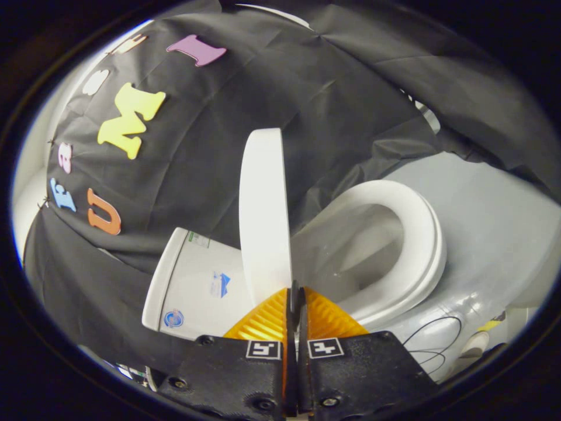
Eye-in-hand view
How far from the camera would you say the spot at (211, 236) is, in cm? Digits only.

107.7

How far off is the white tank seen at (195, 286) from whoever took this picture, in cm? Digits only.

40.5

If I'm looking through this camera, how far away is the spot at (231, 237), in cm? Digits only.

111.1

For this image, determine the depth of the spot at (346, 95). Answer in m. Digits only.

0.651

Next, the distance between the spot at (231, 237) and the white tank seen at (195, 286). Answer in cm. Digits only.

71.1

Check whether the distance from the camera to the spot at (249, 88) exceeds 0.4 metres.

yes

